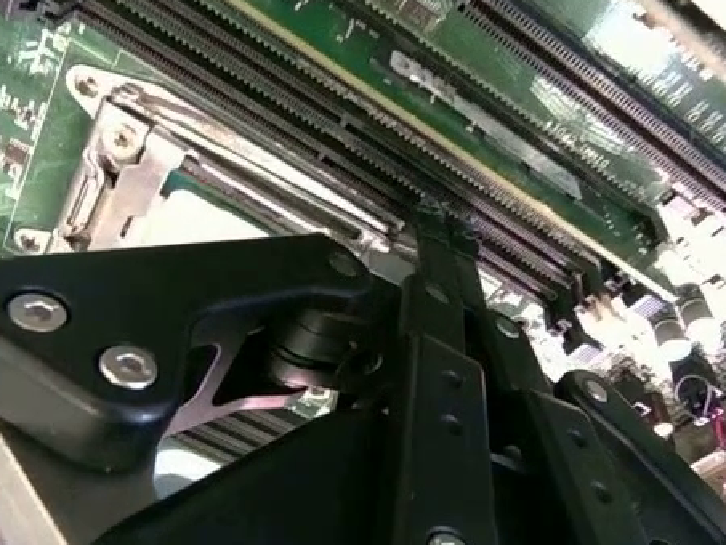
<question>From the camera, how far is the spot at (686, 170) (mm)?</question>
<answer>roughly 133 mm</answer>
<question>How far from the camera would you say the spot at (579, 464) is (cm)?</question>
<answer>roughly 8.3 cm</answer>
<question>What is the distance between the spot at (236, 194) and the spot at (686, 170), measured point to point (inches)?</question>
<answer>roughly 4.0 in</answer>
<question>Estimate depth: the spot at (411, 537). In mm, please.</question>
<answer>roughly 62 mm</answer>
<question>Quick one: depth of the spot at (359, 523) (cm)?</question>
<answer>roughly 6.9 cm</answer>
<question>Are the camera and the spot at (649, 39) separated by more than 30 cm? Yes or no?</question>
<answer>no</answer>
